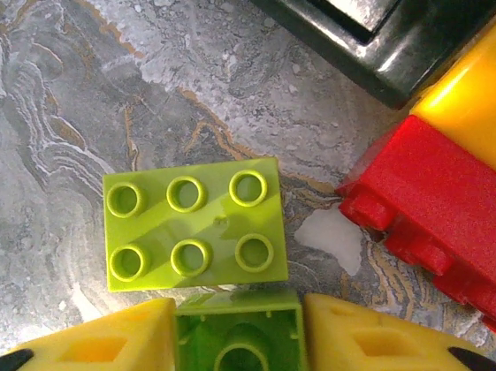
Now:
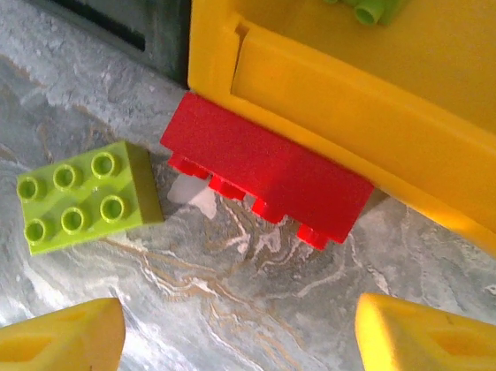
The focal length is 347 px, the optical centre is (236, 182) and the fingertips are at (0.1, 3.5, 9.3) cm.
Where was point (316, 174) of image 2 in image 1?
out of view
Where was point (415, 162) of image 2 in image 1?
out of view
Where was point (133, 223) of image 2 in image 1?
[276, 277]
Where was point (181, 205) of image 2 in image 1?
[313, 250]
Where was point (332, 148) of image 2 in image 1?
out of view
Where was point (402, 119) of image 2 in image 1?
out of view
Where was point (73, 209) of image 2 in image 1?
[192, 243]
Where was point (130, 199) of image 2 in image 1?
[277, 241]
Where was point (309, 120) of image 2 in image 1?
out of view
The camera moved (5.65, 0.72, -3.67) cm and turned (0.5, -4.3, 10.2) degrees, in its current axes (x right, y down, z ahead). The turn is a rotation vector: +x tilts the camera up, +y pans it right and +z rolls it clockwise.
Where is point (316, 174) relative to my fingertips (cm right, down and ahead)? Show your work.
Same point in image 1: out of view, so can't triangulate
Estimated depth: about 10.0 cm
Right of the camera = (x - centre x) * depth / focal length = (316 - 236) * 10.0 / 347 = 2.3 cm
Down from the camera = (y - centre y) * depth / focal length = (174 - 182) * 10.0 / 347 = -0.2 cm
Offset = (right, down, depth) - fingertips = (2.3, -0.2, 10.0) - (0.1, 3.5, 9.3) = (2.2, -3.7, 0.7) cm
Between the fingers? no
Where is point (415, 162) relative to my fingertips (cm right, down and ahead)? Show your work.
Same point in image 1: out of view, so can't triangulate
Estimated depth: about 8.3 cm
Right of the camera = (x - centre x) * depth / focal length = (415 - 236) * 8.3 / 347 = 4.3 cm
Down from the camera = (y - centre y) * depth / focal length = (162 - 182) * 8.3 / 347 = -0.5 cm
Offset = (right, down, depth) - fingertips = (4.3, -0.5, 8.3) - (0.1, 3.5, 9.3) = (4.2, -4.0, -1.0) cm
Between the fingers? no
